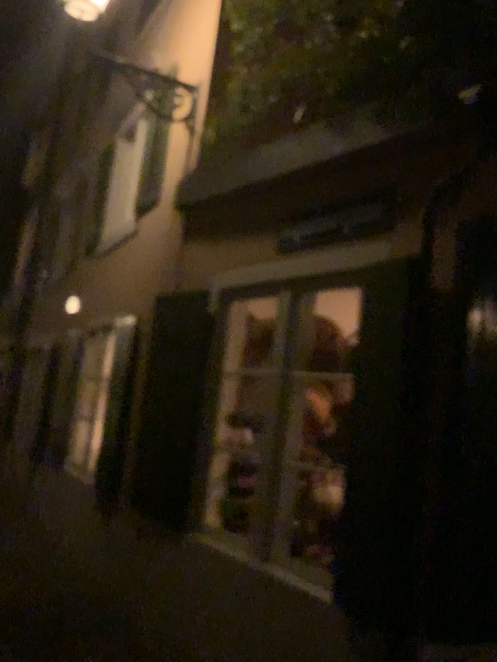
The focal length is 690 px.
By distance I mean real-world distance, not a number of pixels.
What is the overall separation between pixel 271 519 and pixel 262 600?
43cm

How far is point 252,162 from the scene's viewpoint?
4.08 m

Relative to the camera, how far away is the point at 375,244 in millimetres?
3302

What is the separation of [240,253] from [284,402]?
106 cm

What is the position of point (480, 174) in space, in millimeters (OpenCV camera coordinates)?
(1024, -690, 3008)

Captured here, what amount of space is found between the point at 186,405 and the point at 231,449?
401mm

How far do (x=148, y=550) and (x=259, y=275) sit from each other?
6.48 feet

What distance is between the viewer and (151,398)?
478 cm

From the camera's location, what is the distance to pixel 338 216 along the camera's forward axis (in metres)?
3.56

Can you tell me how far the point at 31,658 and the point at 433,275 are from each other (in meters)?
3.20

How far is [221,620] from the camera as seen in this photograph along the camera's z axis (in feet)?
12.4

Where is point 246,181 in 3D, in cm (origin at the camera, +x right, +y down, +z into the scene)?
(-1, -91, 414)

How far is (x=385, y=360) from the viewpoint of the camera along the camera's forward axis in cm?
296

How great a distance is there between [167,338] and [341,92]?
2301 mm

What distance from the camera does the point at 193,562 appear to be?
413cm

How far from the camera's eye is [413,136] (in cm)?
315

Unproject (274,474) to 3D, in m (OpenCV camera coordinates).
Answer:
(0.14, 0.78, 3.77)

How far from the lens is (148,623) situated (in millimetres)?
4429
